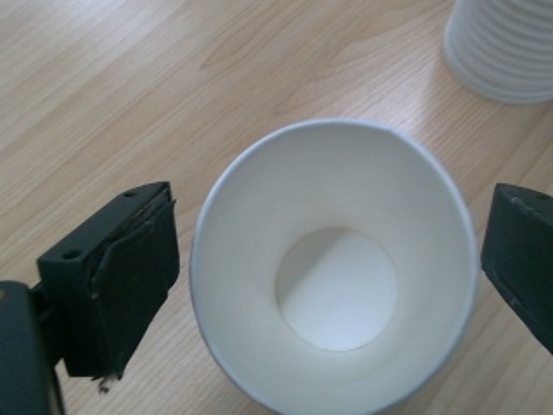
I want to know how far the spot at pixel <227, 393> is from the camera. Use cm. 16.0 cm
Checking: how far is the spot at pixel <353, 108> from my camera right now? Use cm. 19.2 cm
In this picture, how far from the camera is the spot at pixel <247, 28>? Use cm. 22.1 cm
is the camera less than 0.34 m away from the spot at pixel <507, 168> yes
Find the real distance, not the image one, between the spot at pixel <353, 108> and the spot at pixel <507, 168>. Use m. 0.080 m
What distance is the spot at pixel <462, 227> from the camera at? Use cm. 8.9 cm
